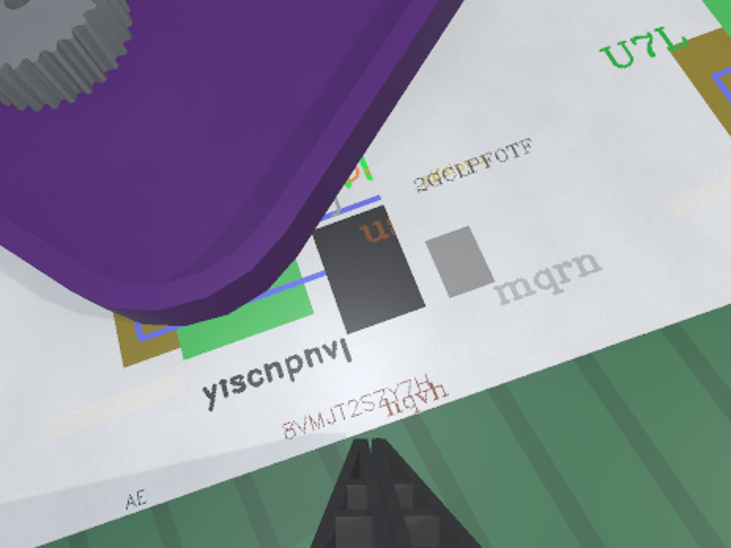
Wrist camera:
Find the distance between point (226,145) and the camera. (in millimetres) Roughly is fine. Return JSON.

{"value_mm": 152}

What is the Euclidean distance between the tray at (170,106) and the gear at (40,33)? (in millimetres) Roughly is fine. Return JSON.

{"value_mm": 41}

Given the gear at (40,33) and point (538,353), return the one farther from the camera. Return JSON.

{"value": "gear at (40,33)"}

